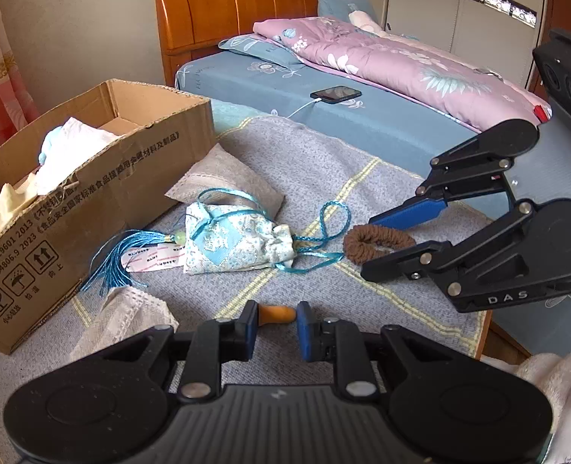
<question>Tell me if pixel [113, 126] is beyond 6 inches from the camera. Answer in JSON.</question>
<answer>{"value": true}</answer>
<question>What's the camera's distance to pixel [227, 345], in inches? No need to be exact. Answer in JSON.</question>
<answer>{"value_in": 4}</answer>
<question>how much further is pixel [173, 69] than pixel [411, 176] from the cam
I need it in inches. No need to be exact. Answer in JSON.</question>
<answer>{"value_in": 27}</answer>
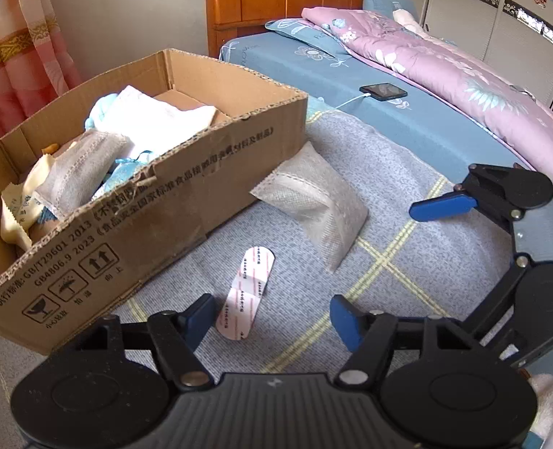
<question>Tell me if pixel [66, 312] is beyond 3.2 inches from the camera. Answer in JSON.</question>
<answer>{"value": true}</answer>
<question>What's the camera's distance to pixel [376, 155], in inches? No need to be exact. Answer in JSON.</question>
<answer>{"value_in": 10}</answer>
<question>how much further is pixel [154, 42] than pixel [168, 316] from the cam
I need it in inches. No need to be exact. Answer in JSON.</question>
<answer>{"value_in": 30}</answer>
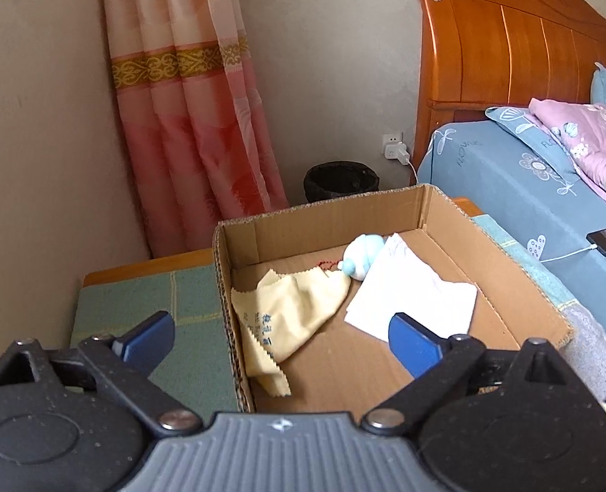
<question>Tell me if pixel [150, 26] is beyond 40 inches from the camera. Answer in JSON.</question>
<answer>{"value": false}</answer>
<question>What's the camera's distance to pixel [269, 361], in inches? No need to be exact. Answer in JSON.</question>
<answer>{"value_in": 10}</answer>
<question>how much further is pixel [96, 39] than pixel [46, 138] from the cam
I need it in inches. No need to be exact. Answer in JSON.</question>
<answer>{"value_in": 7}</answer>
